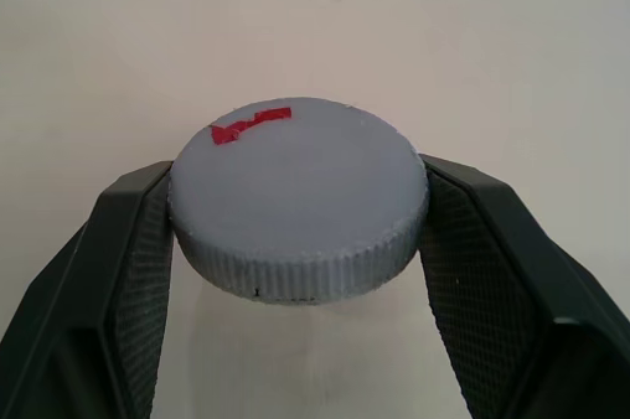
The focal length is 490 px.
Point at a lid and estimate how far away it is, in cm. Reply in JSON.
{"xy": [298, 198], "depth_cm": 8.0}
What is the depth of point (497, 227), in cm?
6.6
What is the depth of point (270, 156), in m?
0.090
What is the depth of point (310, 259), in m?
0.070
